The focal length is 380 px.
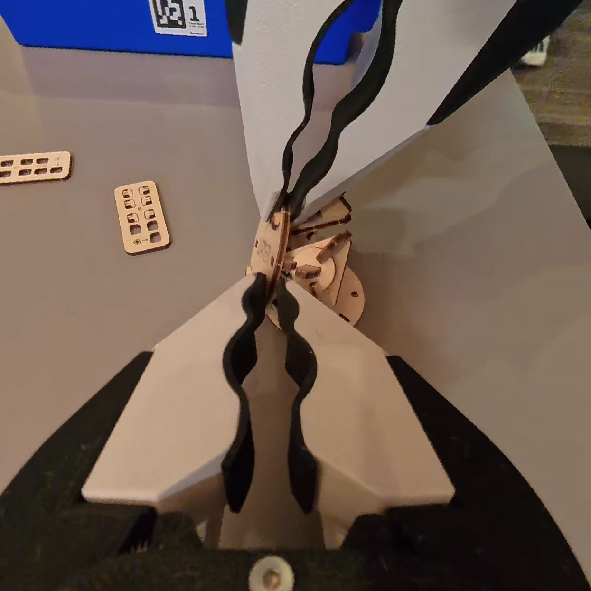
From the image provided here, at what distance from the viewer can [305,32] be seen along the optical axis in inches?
3.98

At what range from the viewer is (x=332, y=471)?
0.067 metres

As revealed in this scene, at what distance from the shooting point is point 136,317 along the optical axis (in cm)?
19.0

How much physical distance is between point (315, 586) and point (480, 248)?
226mm

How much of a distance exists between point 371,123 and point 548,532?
106 millimetres

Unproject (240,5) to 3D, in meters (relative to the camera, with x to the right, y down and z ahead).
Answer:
(-0.014, -0.070, 0.098)

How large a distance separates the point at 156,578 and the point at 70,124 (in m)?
0.303

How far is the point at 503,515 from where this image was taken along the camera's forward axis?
0.061 m

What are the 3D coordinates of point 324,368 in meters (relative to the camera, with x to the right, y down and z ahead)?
(0.007, 0.018, 0.091)

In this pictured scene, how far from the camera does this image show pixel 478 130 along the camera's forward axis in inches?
11.86

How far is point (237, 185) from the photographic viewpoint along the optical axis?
9.77 inches

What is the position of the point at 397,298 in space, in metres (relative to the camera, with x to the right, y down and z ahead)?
(0.055, 0.003, 0.210)

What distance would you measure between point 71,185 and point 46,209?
2.3cm

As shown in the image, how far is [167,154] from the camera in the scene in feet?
0.848

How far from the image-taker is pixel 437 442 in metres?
0.073

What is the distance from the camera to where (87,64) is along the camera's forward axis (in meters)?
0.309

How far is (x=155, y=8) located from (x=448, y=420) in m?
0.346
